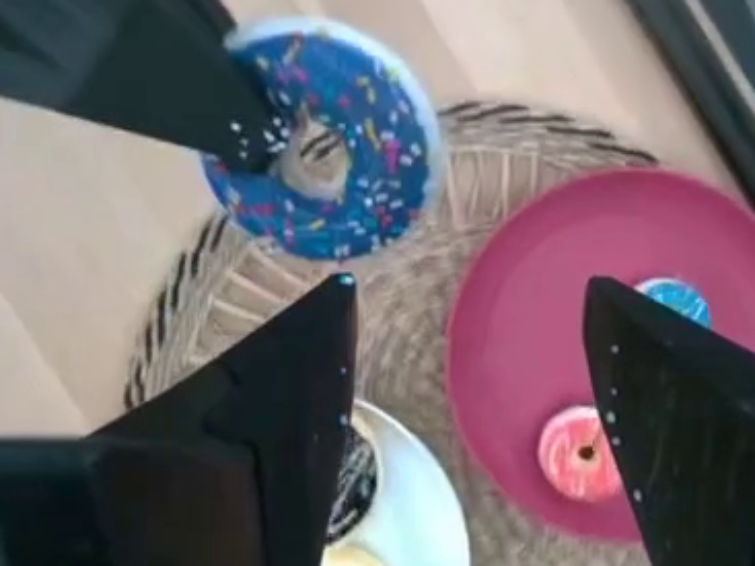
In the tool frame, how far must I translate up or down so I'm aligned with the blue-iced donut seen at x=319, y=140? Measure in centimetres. 2.3 up
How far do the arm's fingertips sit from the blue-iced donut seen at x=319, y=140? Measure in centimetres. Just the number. 4.7
